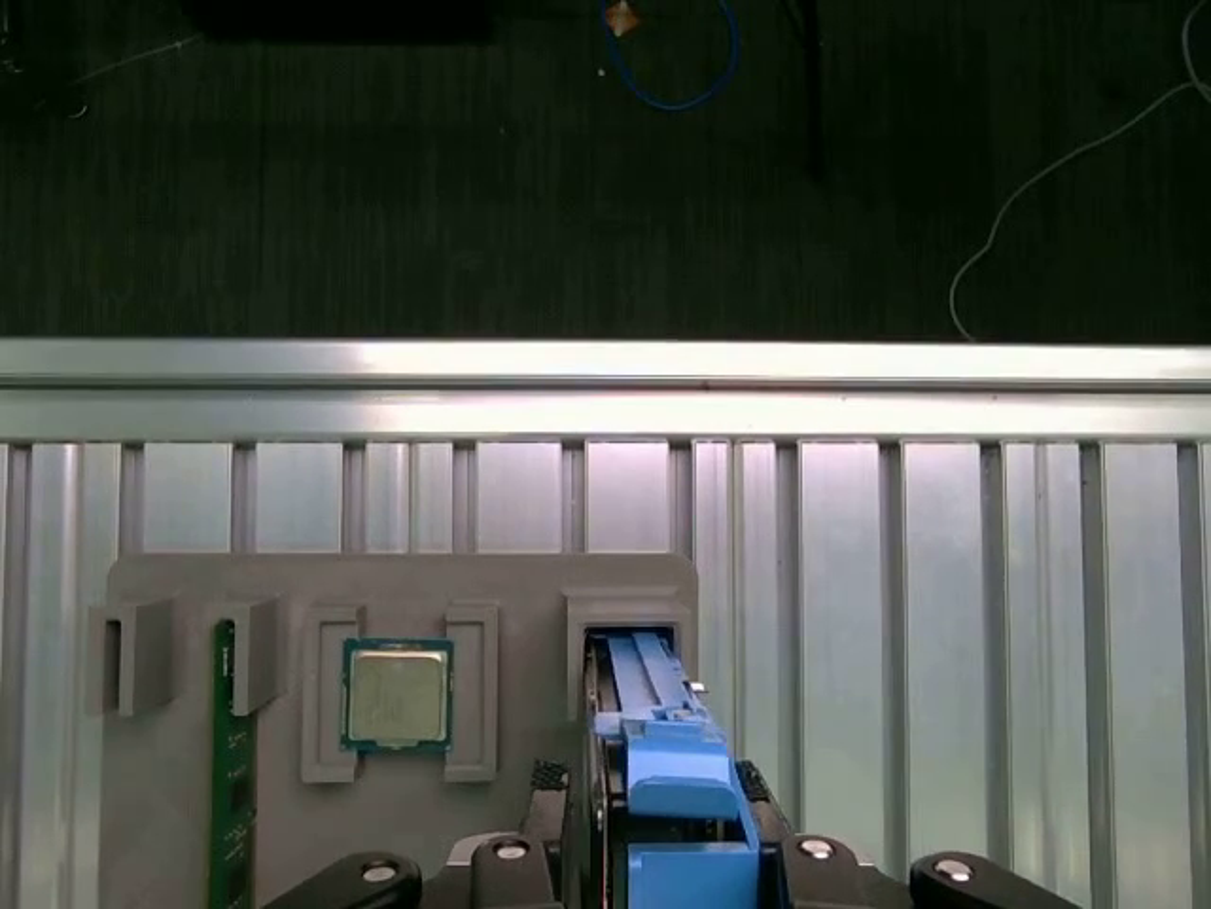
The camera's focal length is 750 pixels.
[request] Hey, which is nearer the camera, the processor chip or the blue carrier?
[reply] the blue carrier
[request] will need to grip the processor chip, how wide is it
[reply] approximately 0.036 metres
[request] What's the distance from my viewpoint to the memory stick?
[reply] approximately 0.241 metres
[request] distance from the blue carrier at (x=672, y=767) to the memory stick at (x=233, y=798)?
[reply] approximately 0.183 metres
